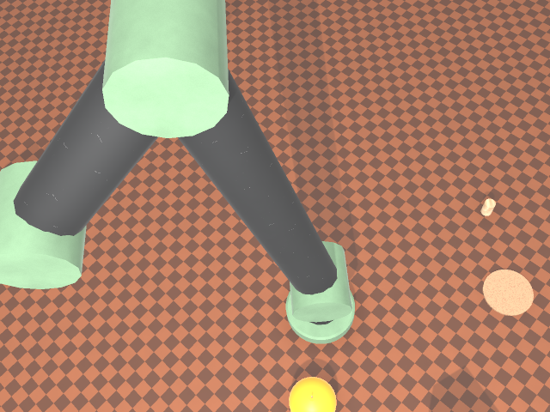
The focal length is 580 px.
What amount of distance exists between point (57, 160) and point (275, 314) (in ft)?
2.195

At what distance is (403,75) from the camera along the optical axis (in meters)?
1.373

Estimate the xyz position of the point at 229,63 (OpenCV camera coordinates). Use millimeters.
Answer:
(-115, -358, 1440)

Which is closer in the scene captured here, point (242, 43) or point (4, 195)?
point (4, 195)

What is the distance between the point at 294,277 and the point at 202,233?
0.406m

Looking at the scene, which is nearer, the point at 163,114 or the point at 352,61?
the point at 163,114

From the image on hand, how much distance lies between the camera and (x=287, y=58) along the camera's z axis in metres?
1.431

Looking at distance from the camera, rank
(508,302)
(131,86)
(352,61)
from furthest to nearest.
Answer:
1. (352,61)
2. (508,302)
3. (131,86)

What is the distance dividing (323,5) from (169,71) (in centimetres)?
117.8

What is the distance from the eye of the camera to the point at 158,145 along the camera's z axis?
4.387 feet

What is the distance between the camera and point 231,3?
1541mm

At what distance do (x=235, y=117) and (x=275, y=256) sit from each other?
298mm

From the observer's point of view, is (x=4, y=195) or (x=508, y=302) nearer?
(x=4, y=195)

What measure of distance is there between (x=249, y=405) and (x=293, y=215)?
0.485 meters

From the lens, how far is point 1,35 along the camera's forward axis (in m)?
1.558

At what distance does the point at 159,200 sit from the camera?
1.265 m

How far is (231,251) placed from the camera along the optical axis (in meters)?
1.192

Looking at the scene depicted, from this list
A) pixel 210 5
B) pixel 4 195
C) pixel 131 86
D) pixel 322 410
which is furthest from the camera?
pixel 322 410

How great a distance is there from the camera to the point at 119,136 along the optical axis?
500 mm

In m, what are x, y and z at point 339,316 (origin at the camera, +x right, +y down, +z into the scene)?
(0.108, 0.187, 0.976)

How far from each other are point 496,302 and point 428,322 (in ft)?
0.441

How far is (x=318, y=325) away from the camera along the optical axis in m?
1.065

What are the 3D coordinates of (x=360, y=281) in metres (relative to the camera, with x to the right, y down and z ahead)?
(0.169, 0.148, 1.136)
